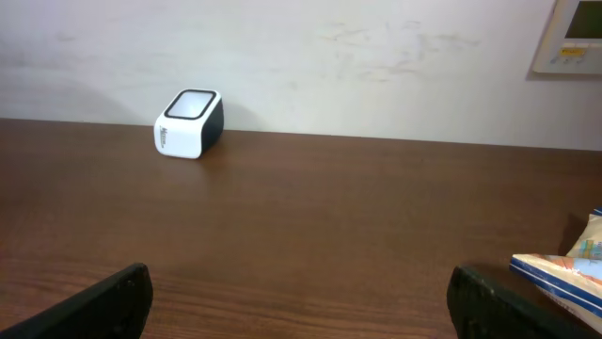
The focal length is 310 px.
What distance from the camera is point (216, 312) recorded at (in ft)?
0.902

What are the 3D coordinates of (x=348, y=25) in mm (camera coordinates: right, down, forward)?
(88, -249, 530)

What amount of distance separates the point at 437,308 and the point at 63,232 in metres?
0.425

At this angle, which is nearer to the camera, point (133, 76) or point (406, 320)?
point (406, 320)

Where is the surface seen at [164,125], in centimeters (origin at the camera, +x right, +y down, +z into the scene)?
(-22.8, -7.3, 51.8)

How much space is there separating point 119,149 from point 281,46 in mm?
354

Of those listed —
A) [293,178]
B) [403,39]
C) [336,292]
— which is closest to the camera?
[336,292]

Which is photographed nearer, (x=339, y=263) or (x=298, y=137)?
(x=339, y=263)

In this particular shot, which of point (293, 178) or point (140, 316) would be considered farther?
point (293, 178)

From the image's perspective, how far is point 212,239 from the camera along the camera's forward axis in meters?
0.356

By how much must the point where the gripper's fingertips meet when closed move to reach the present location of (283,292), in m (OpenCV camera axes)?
(-0.014, 0.084, 0.199)

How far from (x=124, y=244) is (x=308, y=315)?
227mm

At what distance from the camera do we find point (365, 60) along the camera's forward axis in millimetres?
555

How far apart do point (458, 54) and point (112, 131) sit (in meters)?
0.691

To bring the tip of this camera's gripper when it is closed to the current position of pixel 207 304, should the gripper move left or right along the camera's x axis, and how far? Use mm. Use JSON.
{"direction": "left", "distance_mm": 84}

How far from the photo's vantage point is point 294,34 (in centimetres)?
54.7

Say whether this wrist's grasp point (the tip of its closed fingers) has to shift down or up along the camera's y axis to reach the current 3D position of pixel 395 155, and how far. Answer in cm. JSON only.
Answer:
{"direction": "up", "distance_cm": 5.8}

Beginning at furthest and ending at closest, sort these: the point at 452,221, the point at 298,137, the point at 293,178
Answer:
the point at 298,137 → the point at 293,178 → the point at 452,221

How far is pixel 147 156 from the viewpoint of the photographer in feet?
1.762

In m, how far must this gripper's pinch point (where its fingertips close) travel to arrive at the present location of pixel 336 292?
0.220

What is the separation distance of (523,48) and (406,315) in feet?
1.643

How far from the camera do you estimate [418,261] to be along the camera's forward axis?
330mm

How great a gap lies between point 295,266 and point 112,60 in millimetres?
569

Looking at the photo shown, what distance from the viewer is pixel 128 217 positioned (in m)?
0.390

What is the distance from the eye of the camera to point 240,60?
0.581m

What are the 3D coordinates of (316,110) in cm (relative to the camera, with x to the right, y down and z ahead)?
(3.6, -11.6, 61.0)

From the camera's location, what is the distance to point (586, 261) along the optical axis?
24.8 centimetres
